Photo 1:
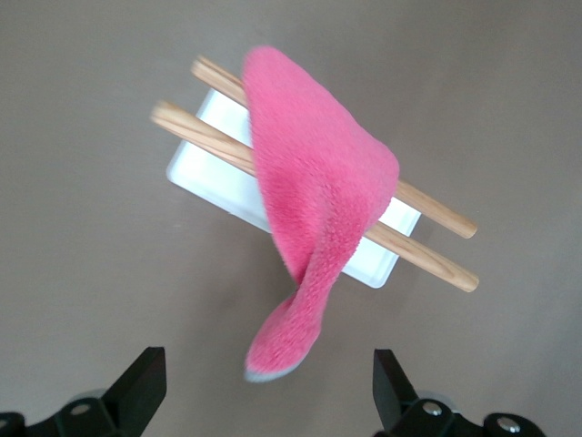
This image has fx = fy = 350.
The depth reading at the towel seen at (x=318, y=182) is 8.0 in.
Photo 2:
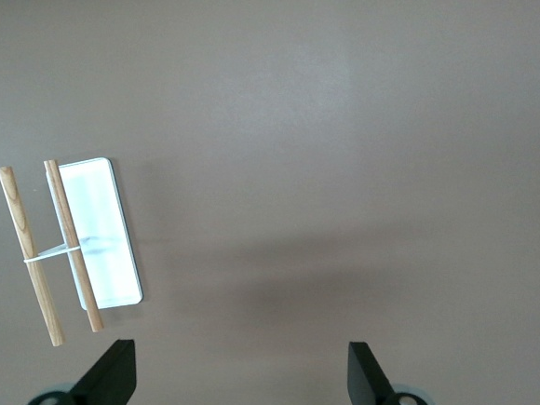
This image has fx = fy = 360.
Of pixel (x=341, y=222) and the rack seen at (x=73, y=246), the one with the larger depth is pixel (x=341, y=222).
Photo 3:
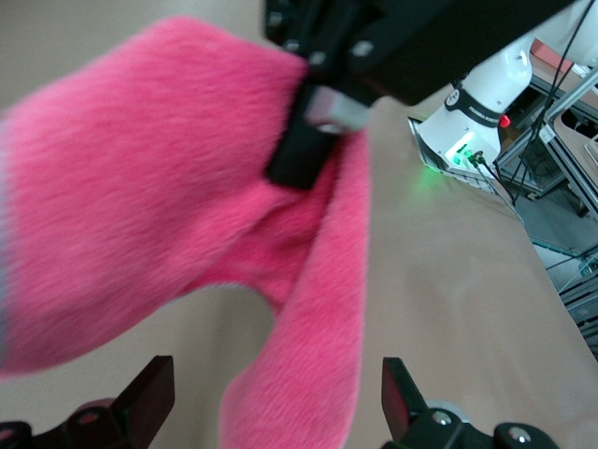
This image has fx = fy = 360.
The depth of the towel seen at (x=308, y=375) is 6.1 in.
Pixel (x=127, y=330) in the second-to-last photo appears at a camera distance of 23.9 in.
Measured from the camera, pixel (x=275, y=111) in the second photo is 20.9 in away.
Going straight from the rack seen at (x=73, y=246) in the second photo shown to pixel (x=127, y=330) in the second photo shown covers 8.2 in.
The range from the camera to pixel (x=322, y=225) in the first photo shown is 8.1 in.
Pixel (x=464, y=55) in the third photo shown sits 4.8 in from the camera.
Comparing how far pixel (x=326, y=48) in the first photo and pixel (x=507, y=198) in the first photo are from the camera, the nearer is pixel (x=326, y=48) in the first photo.
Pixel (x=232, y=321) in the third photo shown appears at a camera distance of 16.3 in.
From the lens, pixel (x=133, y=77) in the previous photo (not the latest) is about 21.1 in away.
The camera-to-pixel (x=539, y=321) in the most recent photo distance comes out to 25.9 in.
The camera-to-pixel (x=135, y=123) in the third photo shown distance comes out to 4.8 in.
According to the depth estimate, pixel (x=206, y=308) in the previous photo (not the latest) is 23.2 in from the camera.
